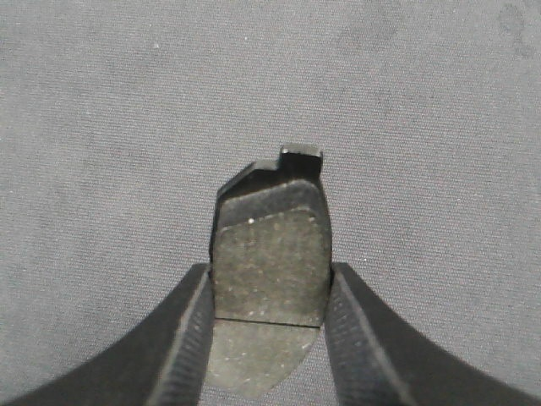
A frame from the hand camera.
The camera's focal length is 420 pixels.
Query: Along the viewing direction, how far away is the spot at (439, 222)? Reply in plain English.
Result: The depth is 29 cm.
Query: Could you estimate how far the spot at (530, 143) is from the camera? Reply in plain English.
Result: 30 cm, roughly.
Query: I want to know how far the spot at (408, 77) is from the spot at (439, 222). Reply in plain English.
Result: Close to 11 cm.
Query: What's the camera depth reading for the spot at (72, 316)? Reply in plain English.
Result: About 30 cm from the camera.
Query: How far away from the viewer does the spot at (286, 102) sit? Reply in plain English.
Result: Estimated at 32 cm.
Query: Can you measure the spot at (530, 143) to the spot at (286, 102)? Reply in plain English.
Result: Around 18 cm, point to point.
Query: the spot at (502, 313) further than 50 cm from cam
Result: No
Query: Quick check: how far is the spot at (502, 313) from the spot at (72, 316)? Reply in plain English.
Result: Best guess: 29 cm.
